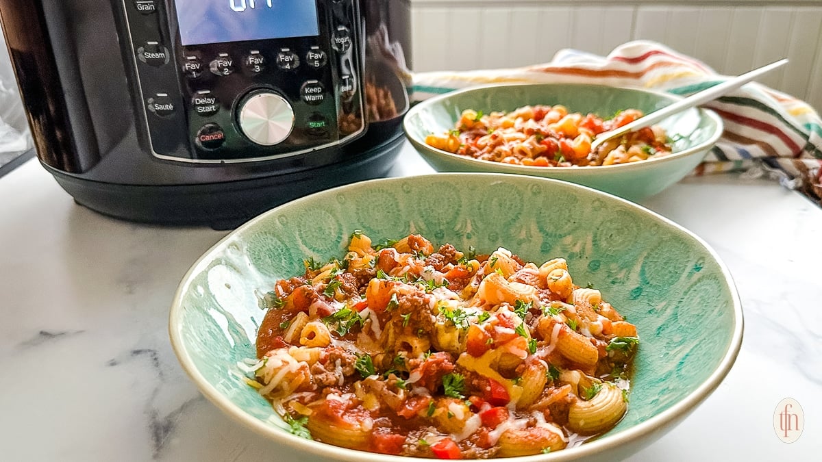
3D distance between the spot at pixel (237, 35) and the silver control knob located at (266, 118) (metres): 0.05
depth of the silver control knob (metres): 0.59
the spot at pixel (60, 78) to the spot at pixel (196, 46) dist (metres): 0.09
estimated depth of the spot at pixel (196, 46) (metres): 0.56
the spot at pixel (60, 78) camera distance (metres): 0.57
